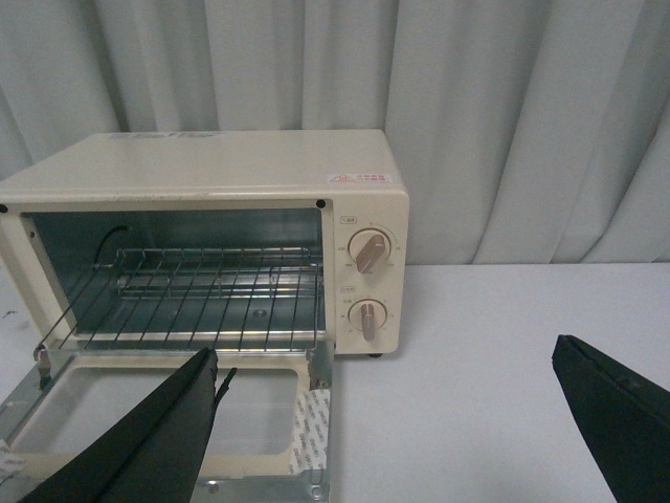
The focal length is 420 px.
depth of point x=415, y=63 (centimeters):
46
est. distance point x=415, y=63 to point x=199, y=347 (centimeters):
38
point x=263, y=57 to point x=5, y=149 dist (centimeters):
35
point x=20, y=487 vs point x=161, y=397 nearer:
point x=161, y=397
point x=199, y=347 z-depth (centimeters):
41
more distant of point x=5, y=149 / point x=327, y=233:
point x=5, y=149
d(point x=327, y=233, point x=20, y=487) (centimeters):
31
